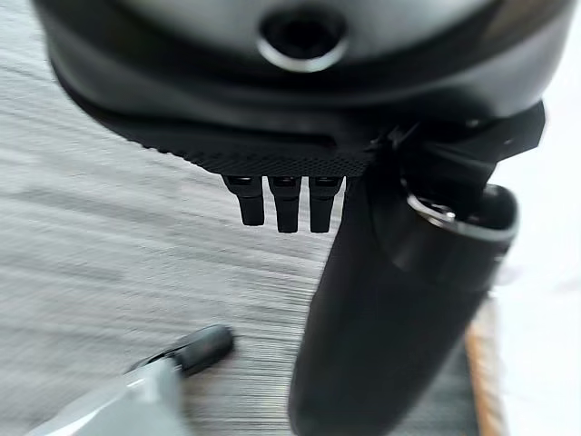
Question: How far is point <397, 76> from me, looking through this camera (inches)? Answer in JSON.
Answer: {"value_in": 1.7}

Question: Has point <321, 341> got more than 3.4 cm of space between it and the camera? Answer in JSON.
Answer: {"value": true}

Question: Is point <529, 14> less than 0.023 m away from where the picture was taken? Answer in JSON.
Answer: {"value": false}

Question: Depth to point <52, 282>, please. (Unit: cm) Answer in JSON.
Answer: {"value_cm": 51.4}

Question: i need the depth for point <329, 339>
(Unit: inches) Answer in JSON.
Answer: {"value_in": 2.9}

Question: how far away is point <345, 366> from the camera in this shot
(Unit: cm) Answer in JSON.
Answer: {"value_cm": 7.3}

